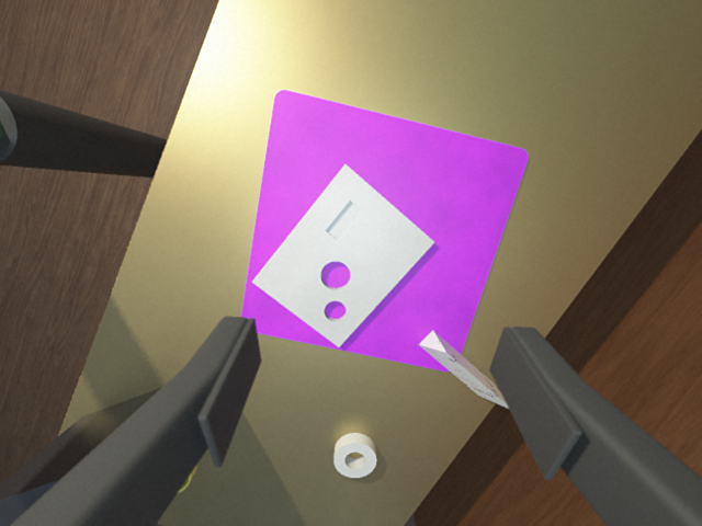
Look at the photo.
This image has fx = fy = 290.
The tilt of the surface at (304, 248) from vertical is 90 deg.
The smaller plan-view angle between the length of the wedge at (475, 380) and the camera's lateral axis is 42 deg.
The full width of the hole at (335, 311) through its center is 3.1 cm.
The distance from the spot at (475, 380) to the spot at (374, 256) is 20.8 cm.
